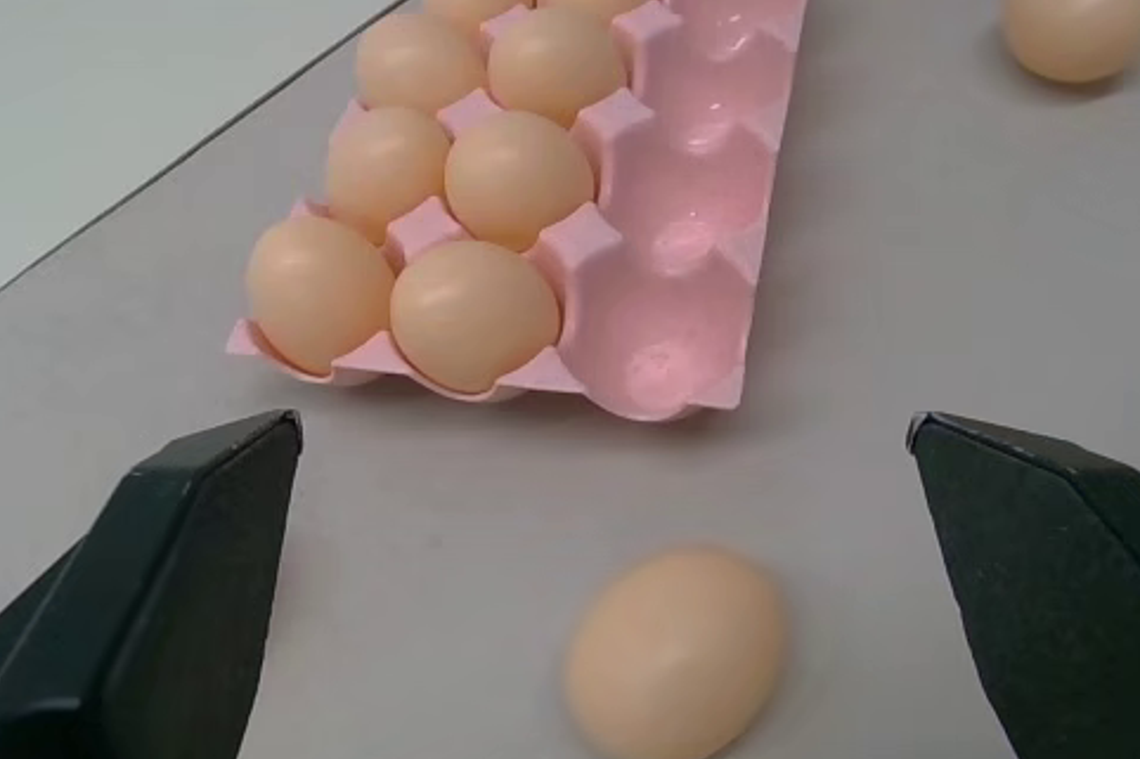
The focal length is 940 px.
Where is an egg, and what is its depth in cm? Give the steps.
Location: (677, 651)
Edge pixels: (611, 756), (742, 559)
Size in pixels = √((742 - 611)² + (756 - 559)²) = 237 px
Actual size ≈ 4.5 cm
Distance = focal length · actual size / size in pixels = 940 · 4.5 / 237 = 17.8 cm
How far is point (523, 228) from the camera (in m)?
0.243
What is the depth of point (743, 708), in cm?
17.0
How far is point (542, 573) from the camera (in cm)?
21.6
